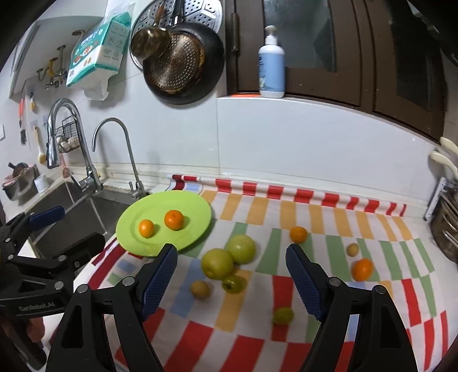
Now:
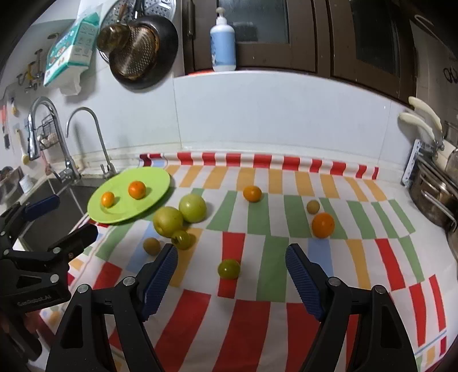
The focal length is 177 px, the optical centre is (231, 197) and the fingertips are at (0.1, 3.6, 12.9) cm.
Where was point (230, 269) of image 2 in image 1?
[287, 317]
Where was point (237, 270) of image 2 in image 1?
[291, 318]
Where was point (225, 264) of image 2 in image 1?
[283, 313]
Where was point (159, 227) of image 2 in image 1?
[209, 271]
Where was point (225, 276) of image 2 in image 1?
[280, 323]
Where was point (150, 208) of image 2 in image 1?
[192, 244]
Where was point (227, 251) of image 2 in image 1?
[278, 297]
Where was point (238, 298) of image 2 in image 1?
[289, 341]
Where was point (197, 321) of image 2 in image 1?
[249, 364]
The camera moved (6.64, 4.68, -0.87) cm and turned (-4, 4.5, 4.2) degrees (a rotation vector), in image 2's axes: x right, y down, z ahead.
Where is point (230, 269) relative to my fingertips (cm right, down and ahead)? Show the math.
Match in image 1: (287, 317)
Lens distortion: too large to triangulate
Depth ≈ 20.1 cm
Right of the camera ≈ -0.1 cm
Down from the camera ≈ 8.8 cm
Offset = (right, down, depth) − fingertips = (-0.1, 8.8, 20.1) − (0.1, 3.6, 12.9) = (-0.2, 5.2, 7.2) cm
Between the fingers? no
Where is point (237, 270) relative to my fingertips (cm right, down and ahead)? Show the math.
Match in image 1: (291, 318)
Lens distortion: too large to triangulate
Depth ≈ 20.3 cm
Right of the camera ≈ 0.8 cm
Down from the camera ≈ 9.0 cm
Offset = (right, down, depth) − fingertips = (0.8, 9.0, 20.3) − (0.1, 3.6, 12.9) = (0.7, 5.4, 7.4) cm
Between the fingers? no
